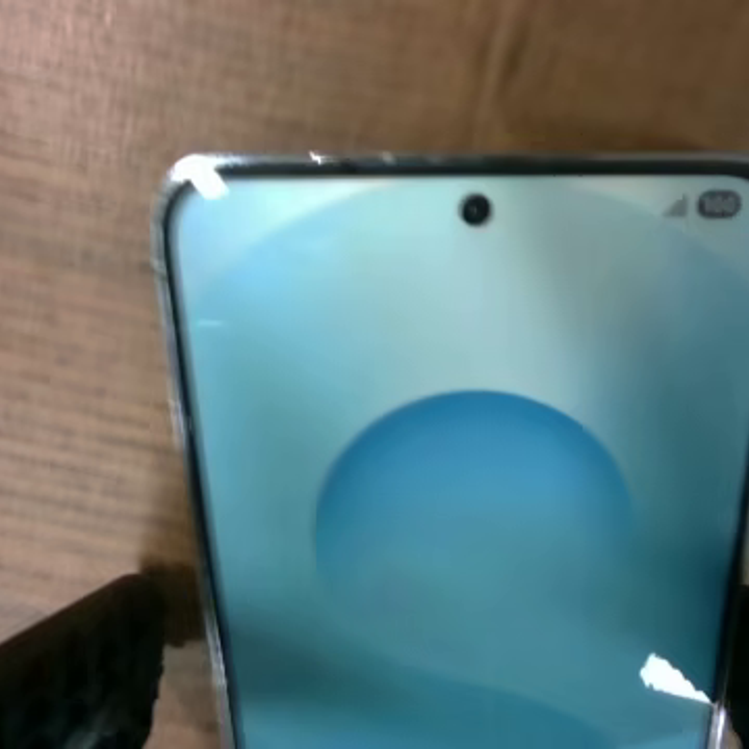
<question>What's the z-distance of the phone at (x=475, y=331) from the camera, in inches? No need to be exact.</question>
<answer>3 inches or so.</answer>
